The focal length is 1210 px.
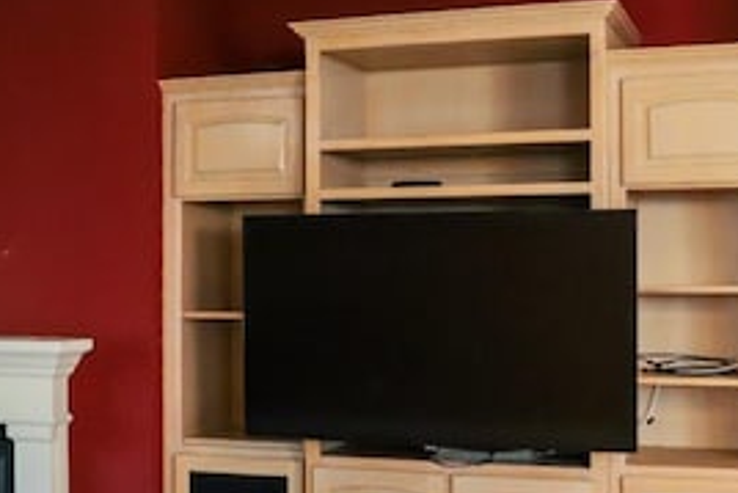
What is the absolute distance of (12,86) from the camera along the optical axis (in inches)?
185

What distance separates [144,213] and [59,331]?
1.92ft

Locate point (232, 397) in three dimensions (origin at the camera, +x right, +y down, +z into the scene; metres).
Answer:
(-0.55, 0.61, 4.85)

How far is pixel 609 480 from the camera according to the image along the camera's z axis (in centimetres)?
394

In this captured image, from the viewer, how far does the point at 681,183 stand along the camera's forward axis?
3947 millimetres

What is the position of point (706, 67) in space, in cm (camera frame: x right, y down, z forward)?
(108, -57, 393)

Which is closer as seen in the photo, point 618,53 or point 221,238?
point 618,53

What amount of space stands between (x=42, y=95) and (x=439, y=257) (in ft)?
5.68

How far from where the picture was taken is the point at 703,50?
392 cm

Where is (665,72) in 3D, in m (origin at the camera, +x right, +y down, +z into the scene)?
(0.96, -0.56, 3.96)

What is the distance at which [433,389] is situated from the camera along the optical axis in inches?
158

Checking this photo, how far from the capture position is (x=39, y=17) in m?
4.65

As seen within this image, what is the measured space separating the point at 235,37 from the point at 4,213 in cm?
118

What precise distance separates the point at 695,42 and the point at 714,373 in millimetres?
1226

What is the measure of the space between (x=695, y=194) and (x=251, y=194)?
1.58 metres

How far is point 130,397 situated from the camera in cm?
446

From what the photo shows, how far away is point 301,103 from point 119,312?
1.04 m

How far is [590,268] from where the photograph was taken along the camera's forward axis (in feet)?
12.7

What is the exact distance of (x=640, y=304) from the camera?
14.6 ft

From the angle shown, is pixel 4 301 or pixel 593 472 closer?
pixel 593 472
